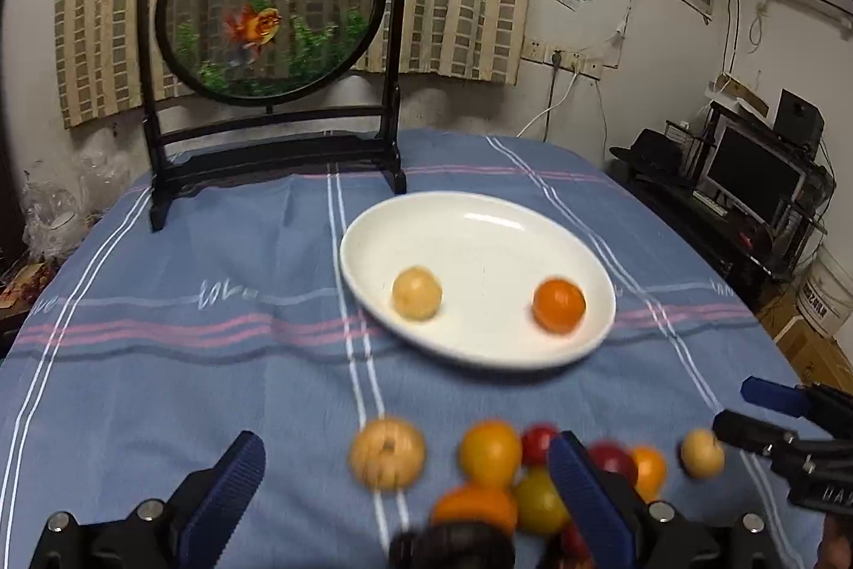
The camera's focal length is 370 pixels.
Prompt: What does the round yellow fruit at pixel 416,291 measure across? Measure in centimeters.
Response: Maybe 3.8 cm.

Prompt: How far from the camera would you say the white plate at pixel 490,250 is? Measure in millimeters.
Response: Its depth is about 380 mm.

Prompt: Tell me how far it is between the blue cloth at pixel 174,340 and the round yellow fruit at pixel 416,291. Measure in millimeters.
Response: About 202 mm.

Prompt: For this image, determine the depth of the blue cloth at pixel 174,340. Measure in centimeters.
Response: Close to 26.3 cm.

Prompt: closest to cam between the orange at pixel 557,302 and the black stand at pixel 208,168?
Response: Looks like the orange.

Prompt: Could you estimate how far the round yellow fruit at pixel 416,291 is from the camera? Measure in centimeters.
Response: It's about 28.1 cm away.

